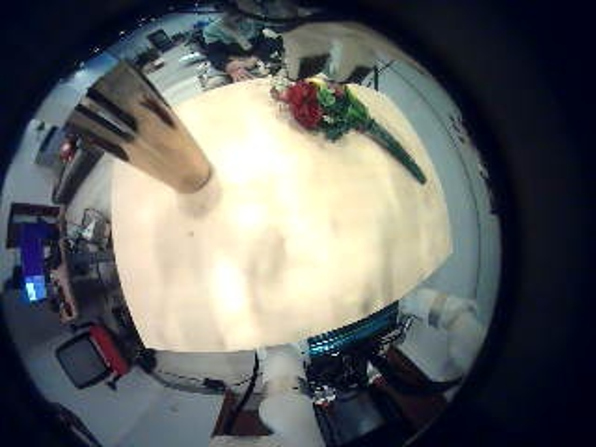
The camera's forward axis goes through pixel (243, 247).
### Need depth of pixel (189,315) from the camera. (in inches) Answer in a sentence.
The depth of pixel (189,315) is 11.9 in.

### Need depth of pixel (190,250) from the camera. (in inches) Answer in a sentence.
The depth of pixel (190,250) is 11.6 in.

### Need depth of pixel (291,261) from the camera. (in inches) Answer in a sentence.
The depth of pixel (291,261) is 10.6 in.

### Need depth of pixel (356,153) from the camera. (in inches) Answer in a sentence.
The depth of pixel (356,153) is 9.4 in.

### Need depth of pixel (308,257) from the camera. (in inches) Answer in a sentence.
The depth of pixel (308,257) is 10.4 in.

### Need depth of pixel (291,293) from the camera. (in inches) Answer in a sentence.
The depth of pixel (291,293) is 10.6 in.

